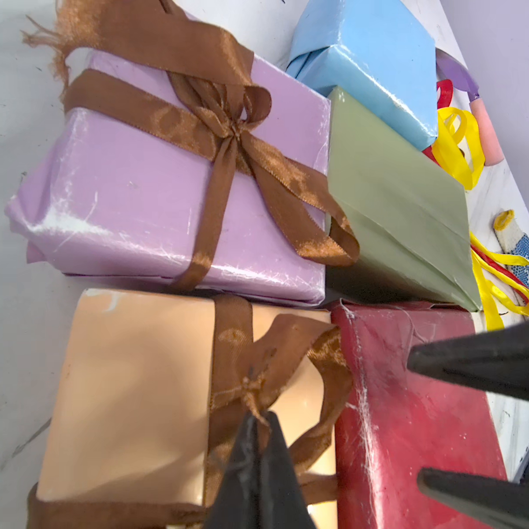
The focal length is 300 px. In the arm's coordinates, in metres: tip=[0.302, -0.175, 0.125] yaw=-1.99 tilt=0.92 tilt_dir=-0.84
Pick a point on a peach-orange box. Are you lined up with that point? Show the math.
Peach-orange box: pixel (131, 389)
Where the gripper would land, going straight down: (219, 414)
Offset right in the image ~ -0.037 m
Offset up in the image ~ 0.011 m
Image right, in the arm's axes = (cos(yaw), sin(yaw)) = (cos(-1.99), sin(-1.99)) = (-0.407, -0.913)
Image up, in the arm's axes = (-sin(yaw), cos(yaw)) = (0.913, -0.407)
Move = offset right * image right + offset up * image up = -0.037 * (-0.407, -0.913) + 0.011 * (0.913, -0.407) = (0.025, 0.029) m
Goal = tip + move = (0.302, -0.175) + (0.025, 0.029) = (0.327, -0.146) m
Length of the move = sqrt(0.025**2 + 0.029**2) = 0.038 m
Lined up (within 0.02 m)? 0.038 >= 0.02, so no
